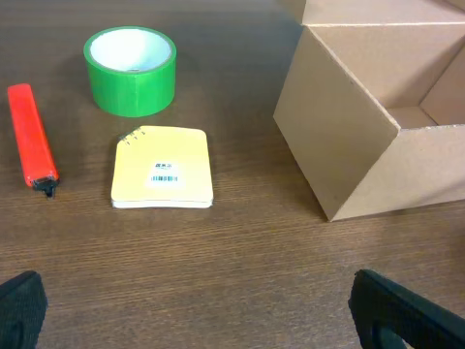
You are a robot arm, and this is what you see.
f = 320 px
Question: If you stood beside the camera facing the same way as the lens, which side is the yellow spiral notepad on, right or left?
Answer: left

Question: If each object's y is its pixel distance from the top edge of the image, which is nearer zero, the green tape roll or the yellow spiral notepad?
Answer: the green tape roll

